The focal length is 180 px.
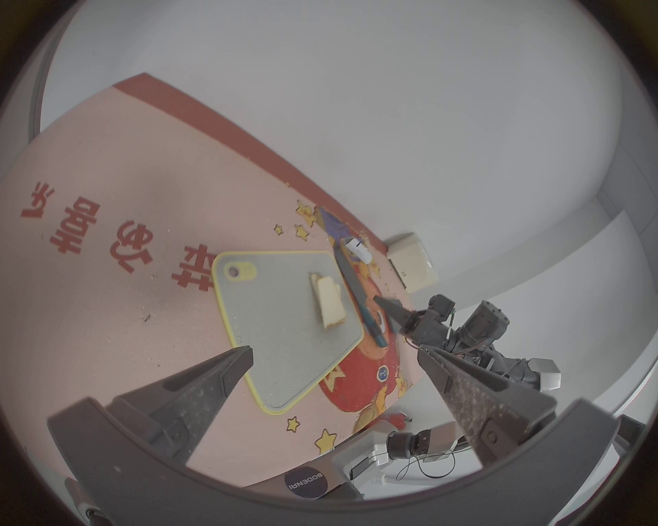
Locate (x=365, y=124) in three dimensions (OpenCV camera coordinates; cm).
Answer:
(7.8, -31.9, 34.1)

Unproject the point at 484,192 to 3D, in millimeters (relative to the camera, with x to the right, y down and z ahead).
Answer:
(534, -246, 475)

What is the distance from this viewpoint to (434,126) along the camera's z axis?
1.044 ft

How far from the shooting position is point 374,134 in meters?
0.36

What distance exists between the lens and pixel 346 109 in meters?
0.31

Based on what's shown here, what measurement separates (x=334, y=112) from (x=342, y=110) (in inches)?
0.64

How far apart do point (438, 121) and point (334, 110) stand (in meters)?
0.24

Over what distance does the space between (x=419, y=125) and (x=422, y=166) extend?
127 millimetres

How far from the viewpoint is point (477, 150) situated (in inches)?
13.55

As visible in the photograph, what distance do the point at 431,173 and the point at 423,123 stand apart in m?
0.17

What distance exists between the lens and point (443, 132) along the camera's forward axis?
32.6cm

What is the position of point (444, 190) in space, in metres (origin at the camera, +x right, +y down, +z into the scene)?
(0.373, -0.240, 0.500)

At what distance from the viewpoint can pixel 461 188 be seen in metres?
0.48

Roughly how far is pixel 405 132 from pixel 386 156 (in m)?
0.08

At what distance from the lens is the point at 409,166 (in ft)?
1.43

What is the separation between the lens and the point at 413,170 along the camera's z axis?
0.45 m

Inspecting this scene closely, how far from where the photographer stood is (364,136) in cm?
36.9
